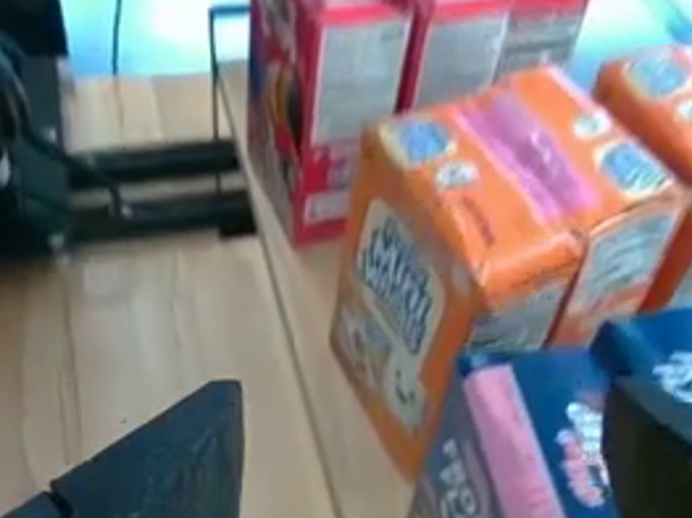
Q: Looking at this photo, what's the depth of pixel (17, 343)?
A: 53.0 centimetres, roughly.
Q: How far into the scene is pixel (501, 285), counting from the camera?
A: Its depth is about 24.5 centimetres.
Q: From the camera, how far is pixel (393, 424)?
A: That's 32.3 centimetres.
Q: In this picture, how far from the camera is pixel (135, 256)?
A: It's 58.7 centimetres away.
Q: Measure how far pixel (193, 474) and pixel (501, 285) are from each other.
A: roughly 17.3 centimetres
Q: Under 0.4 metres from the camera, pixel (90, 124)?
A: No
